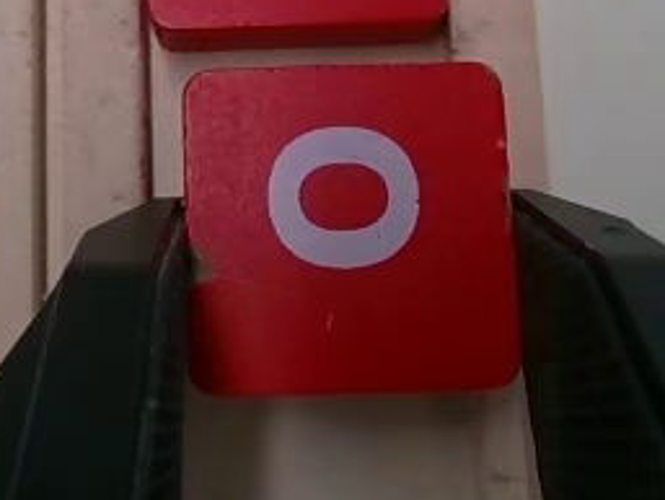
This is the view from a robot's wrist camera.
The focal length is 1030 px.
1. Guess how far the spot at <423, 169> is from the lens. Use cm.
9.3
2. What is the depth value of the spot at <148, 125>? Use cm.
10.5
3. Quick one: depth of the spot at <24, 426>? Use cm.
6.5
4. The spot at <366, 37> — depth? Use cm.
10.4
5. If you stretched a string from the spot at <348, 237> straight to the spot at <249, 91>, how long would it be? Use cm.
1.6
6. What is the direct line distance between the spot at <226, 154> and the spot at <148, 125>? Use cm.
1.7
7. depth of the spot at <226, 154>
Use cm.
9.2
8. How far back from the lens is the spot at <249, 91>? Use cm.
9.3
